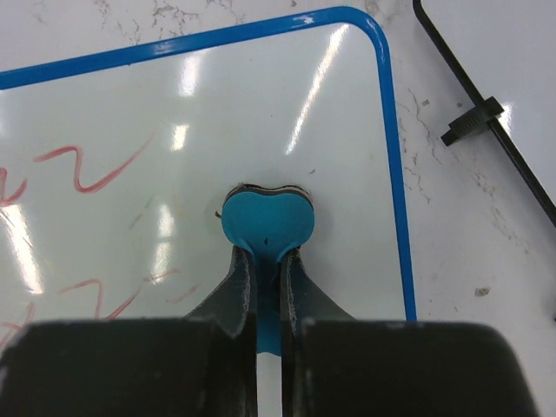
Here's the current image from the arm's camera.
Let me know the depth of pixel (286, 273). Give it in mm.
The z-distance from the camera to pixel (286, 273) is 110 mm.
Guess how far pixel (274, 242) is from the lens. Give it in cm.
Pixel (274, 242) appears at a camera distance of 12.9 cm.
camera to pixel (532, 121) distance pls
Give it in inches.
Pixel (532, 121) lies at roughly 8.6 in from the camera.
